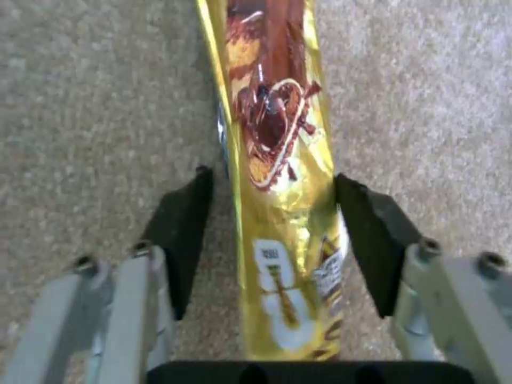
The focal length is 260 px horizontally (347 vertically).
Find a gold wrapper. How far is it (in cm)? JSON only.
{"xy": [262, 41], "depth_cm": 11.7}
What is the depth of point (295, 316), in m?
0.122
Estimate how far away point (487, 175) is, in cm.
18.7
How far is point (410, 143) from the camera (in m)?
0.162
